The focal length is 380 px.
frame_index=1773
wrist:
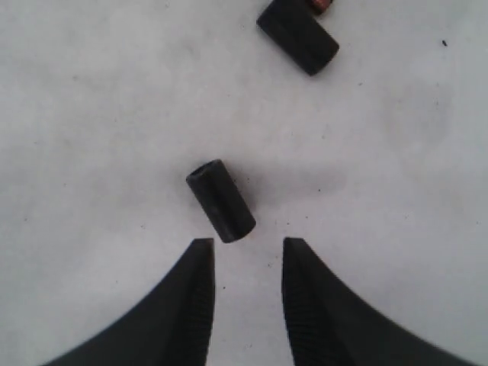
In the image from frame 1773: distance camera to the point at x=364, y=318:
0.073 m
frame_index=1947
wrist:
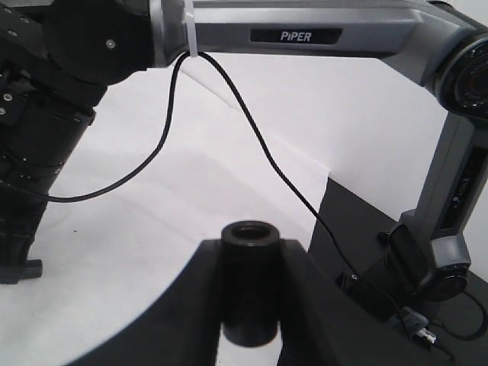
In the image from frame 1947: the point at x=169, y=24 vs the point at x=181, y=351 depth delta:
0.208 m
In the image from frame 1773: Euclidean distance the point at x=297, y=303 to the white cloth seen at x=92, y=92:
0.120 m
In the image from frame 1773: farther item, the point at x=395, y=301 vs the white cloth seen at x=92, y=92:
the point at x=395, y=301
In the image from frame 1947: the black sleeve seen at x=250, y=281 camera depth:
0.103 m
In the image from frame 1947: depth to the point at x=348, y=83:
0.724 m
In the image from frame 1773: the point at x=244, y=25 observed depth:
0.167 m
